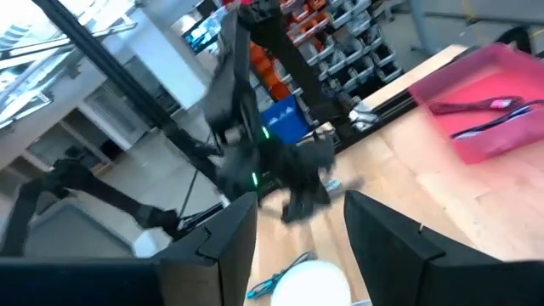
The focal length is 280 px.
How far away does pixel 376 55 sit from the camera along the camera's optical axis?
2.222 m

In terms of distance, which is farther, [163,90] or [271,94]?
[163,90]

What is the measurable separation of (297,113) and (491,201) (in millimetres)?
2038

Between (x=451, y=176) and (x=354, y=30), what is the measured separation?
1941 mm

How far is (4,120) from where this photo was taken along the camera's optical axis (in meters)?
4.447

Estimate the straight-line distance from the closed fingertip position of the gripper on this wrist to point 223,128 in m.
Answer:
0.299

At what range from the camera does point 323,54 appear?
217.2 centimetres

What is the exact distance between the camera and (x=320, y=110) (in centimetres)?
67.8

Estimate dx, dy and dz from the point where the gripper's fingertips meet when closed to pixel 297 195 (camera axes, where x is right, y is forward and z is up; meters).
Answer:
(0.029, 0.352, -0.049)

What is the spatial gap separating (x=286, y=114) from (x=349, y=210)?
2325mm

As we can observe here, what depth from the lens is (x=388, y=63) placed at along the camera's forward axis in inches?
87.74

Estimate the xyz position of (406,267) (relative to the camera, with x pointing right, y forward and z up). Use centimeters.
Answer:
(3.2, 6.5, -2.7)

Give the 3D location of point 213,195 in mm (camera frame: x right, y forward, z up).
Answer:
(-641, 2970, -435)

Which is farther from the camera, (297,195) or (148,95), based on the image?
(148,95)

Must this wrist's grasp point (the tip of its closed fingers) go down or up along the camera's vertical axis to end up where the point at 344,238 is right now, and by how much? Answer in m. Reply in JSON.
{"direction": "down", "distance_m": 0.141}

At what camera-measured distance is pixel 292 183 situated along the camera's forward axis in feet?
1.507

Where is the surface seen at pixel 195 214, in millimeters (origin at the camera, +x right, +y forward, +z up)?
(-259, 913, -196)

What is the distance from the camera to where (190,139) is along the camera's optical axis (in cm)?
70.6

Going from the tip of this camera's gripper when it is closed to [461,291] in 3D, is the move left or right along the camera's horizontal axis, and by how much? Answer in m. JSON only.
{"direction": "right", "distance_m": 0.023}

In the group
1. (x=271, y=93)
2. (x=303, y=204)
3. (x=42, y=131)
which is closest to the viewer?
(x=303, y=204)

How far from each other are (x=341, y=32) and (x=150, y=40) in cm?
407.9

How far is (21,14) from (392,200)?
4.660 meters

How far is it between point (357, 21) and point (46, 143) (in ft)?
17.942

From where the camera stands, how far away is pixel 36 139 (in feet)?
15.704

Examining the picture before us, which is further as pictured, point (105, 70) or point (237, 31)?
point (105, 70)

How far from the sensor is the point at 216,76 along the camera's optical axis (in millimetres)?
435

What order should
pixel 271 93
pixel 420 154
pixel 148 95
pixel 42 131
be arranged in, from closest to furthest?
pixel 420 154
pixel 148 95
pixel 271 93
pixel 42 131
